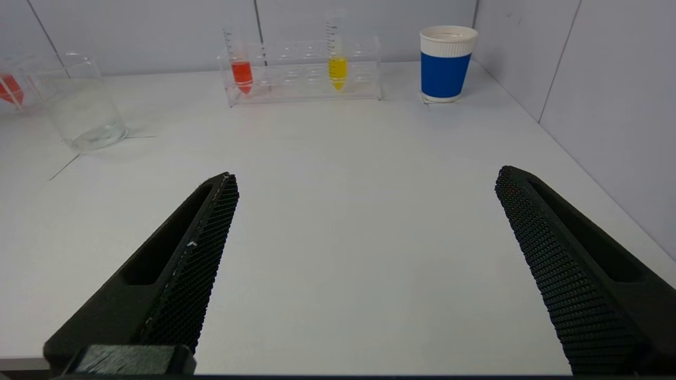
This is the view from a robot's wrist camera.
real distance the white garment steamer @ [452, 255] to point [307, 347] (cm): not in frame
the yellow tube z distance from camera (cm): 51.0
